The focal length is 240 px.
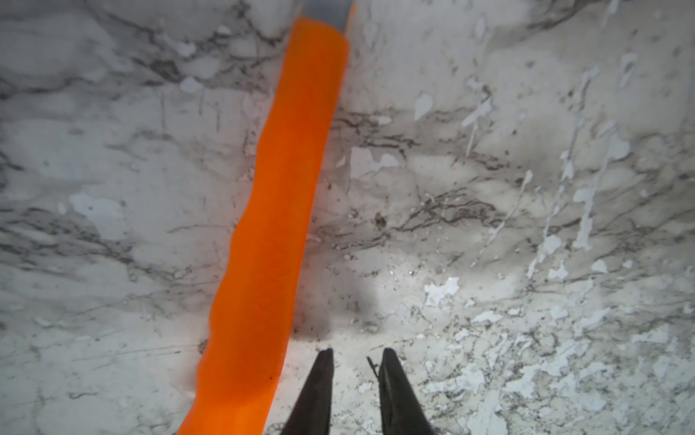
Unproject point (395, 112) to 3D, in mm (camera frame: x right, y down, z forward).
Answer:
(15, -33, 79)

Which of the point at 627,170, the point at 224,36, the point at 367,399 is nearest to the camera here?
the point at 224,36

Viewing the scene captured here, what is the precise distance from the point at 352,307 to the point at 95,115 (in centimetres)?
10.3

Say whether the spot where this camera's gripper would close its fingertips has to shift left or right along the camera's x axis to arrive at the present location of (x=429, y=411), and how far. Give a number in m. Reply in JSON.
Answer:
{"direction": "right", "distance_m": 0.042}

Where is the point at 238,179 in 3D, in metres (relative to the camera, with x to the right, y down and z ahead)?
(-0.037, -0.013, 0.081)

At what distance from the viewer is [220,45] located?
0.225ft

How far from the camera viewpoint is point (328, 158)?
0.268 ft

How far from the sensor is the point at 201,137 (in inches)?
2.97

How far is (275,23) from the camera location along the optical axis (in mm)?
68

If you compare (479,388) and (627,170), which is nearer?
(627,170)

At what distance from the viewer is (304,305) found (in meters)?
0.099

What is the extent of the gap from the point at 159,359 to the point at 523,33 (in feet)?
0.569

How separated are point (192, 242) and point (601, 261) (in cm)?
16.9

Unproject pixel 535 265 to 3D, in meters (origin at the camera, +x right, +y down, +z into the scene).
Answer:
(0.080, 0.017, 0.105)

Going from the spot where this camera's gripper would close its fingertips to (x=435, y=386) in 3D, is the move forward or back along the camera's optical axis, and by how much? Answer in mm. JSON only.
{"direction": "forward", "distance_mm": 28}

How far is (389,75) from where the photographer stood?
0.248ft

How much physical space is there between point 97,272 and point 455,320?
14.2cm

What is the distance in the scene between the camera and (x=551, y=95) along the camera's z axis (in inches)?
3.24

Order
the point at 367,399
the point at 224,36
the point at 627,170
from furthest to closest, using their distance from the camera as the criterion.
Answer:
1. the point at 367,399
2. the point at 627,170
3. the point at 224,36

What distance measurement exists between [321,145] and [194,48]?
0.043m

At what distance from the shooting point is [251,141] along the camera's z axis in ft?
0.254

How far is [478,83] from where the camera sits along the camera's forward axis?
0.079 meters

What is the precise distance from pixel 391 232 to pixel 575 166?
0.239 ft

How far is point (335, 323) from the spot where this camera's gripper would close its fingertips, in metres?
0.015

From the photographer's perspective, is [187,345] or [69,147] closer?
[69,147]

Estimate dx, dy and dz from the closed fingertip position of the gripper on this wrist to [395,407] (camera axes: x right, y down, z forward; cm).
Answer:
(1.2, -0.4, -3.0)

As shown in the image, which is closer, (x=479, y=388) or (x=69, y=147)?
(x=69, y=147)
